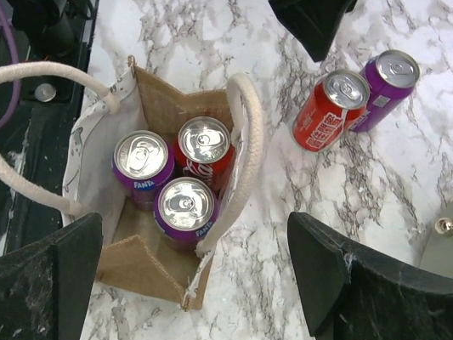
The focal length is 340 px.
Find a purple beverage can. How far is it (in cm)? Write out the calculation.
Pixel: (391, 74)
Edge pixels: (362, 71), (394, 107)
Size in pixels = sqrt((394 - 362)^2 + (107 - 71)^2) = 48 px
Physical size ≈ 6.1 cm
Distance from the camera = focal length * physical size / size in pixels = 340 * 6.1 / 48 = 43.2 cm
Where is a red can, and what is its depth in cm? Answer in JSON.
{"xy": [336, 103], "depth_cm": 37.5}
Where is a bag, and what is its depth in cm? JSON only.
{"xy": [138, 263], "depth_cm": 30.9}
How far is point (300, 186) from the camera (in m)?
0.461
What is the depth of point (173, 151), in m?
0.356
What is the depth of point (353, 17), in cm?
57.4
